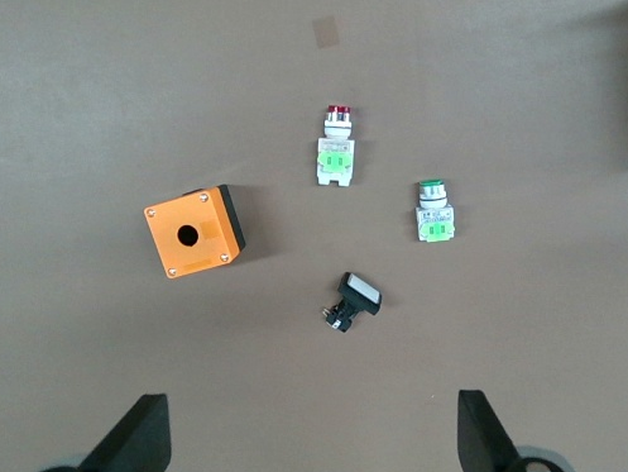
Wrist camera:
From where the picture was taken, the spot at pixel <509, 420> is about 57.9 cm away.
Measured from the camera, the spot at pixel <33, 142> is 56.3 cm away.
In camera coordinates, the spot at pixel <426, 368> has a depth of 57.5 cm.
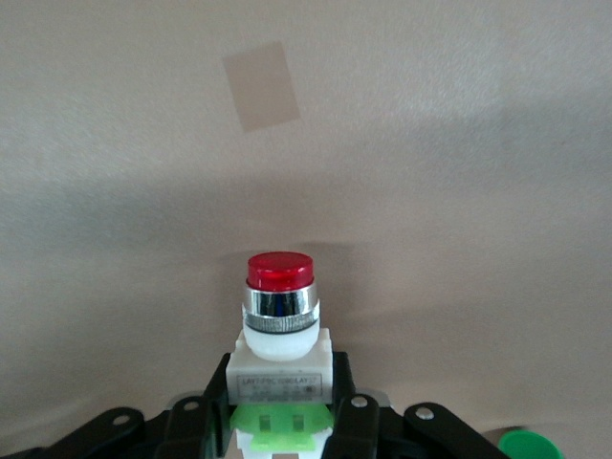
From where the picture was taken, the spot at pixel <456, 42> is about 13.9 cm away.
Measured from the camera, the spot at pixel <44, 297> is 15.9 cm away.
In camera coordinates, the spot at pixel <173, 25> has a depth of 13.7 cm.
